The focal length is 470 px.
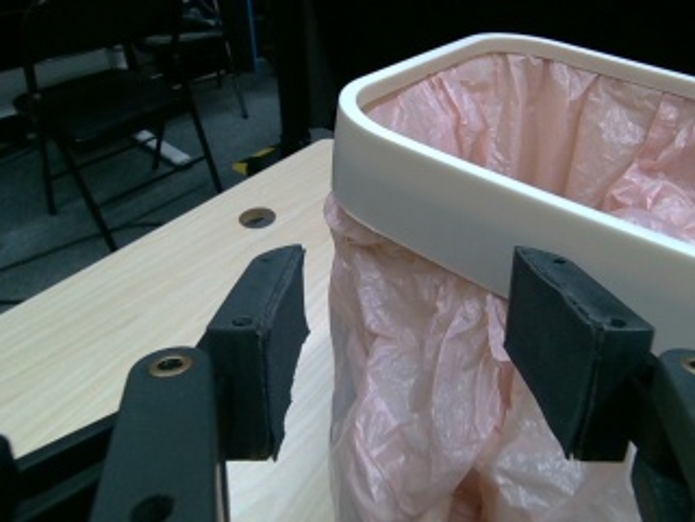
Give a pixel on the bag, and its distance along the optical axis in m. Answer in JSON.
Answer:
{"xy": [420, 381], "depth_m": 0.151}

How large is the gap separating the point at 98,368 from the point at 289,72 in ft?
4.837

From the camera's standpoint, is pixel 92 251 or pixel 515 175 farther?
pixel 92 251

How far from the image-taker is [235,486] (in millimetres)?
375

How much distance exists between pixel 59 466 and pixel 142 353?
17.65 inches

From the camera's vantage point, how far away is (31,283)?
4.836 feet

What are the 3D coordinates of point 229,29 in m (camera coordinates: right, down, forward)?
(-0.556, -1.094, 2.246)

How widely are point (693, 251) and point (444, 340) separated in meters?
0.074

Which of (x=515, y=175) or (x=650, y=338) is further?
(x=515, y=175)

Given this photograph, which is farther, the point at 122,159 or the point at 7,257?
the point at 122,159

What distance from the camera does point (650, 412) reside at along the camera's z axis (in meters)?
0.065

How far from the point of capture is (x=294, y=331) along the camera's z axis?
0.095 meters

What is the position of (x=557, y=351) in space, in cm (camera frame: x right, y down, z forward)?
(3.7, 1.6, 8.1)

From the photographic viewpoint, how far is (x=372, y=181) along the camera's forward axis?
15.2 cm

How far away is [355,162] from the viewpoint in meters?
0.155

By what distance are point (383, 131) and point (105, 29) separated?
139.9cm

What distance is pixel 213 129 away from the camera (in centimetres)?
222.6

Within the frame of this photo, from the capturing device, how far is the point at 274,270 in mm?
96
